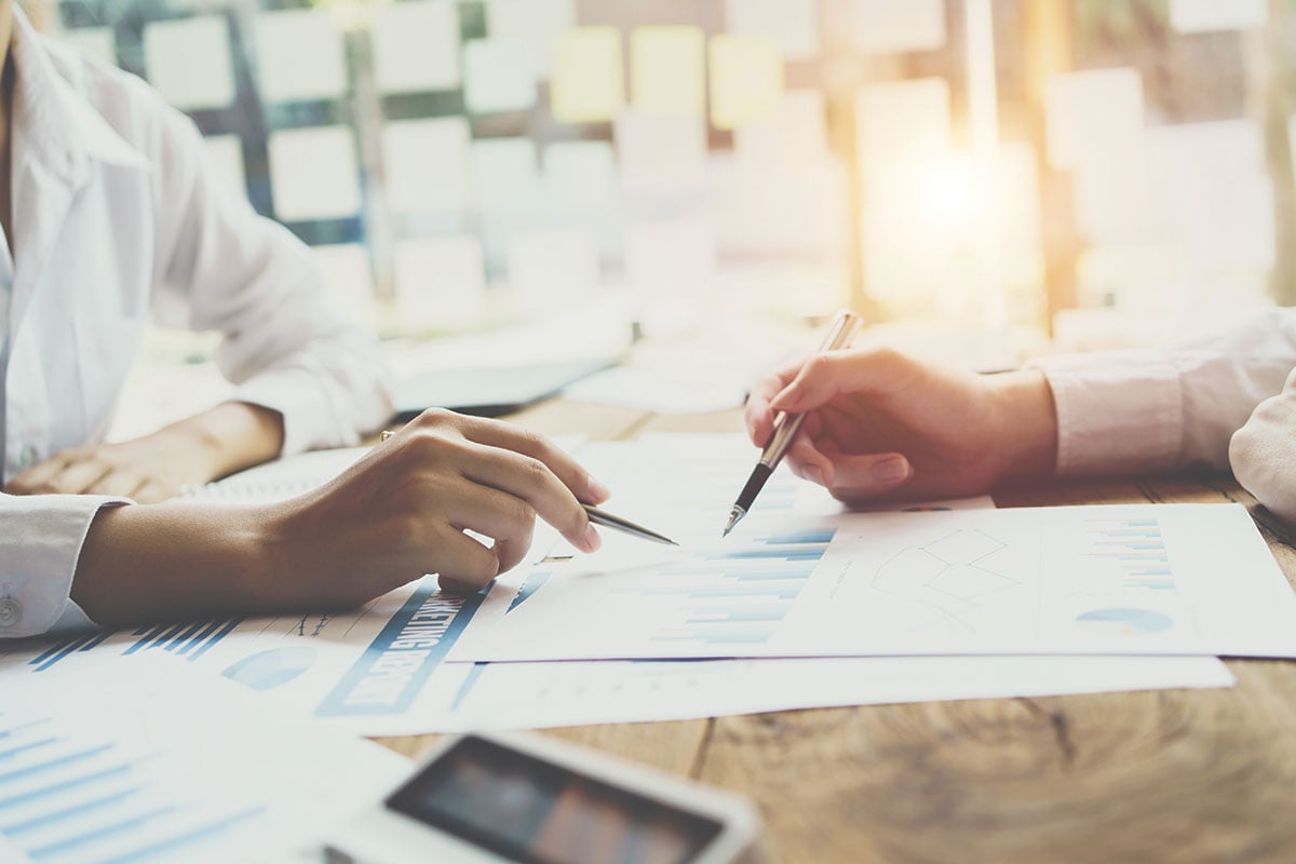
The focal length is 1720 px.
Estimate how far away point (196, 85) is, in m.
1.453
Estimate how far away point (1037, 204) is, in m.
1.356
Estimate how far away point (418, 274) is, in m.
1.468
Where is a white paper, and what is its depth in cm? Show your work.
Pixel: (313, 174)
Endpoints: (300, 129), (326, 218)
Size in pixels = √((326 - 300)² + (218 - 129)²) = 93 px
Actual size ≈ 7.9 cm
Distance from the camera = focal length · actual size / size in pixels = 1720 · 7.9 / 93 = 146.1 cm
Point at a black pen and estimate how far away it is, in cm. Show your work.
Pixel: (788, 423)
Endpoints: (726, 535), (853, 312)
Size in pixels = √((853 - 726)² + (535 - 312)²) = 257 px
Actual size ≈ 12.4 cm
Distance from the camera = focal length · actual size / size in pixels = 1720 · 12.4 / 257 = 83.0 cm
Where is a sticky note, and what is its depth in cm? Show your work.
Pixel: (1093, 116)
Endpoints: (1049, 148), (1142, 80)
Size in pixels = √((1142 - 1049)² + (148 - 80)²) = 115 px
Actual size ≈ 8.9 cm
Distance from the camera = focal length · actual size / size in pixels = 1720 · 8.9 / 115 = 133.1 cm
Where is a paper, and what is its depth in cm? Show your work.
Pixel: (427, 164)
Endpoints: (421, 121), (433, 212)
Size in pixels = √((433 - 421)² + (212 - 121)²) = 92 px
Actual size ≈ 7.7 cm
Distance from the camera = focal length · actual size / size in pixels = 1720 · 7.7 / 92 = 144.0 cm
